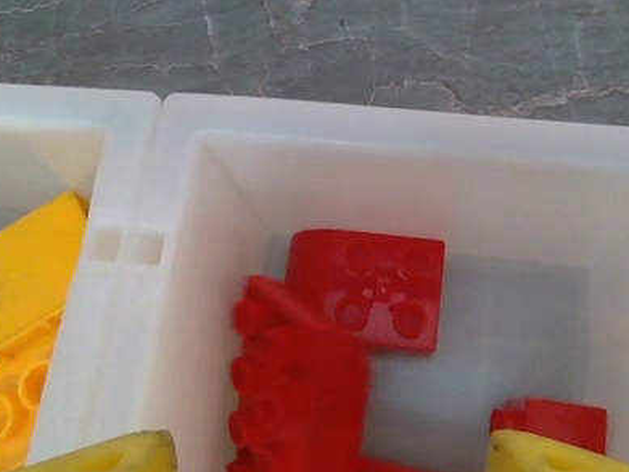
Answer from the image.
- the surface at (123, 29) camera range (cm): 24.0
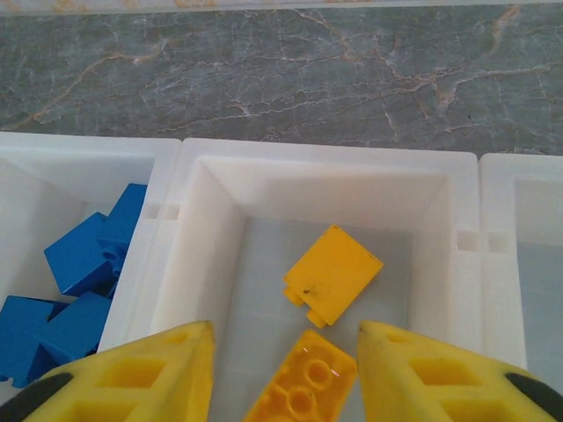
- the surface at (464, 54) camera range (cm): 23.7
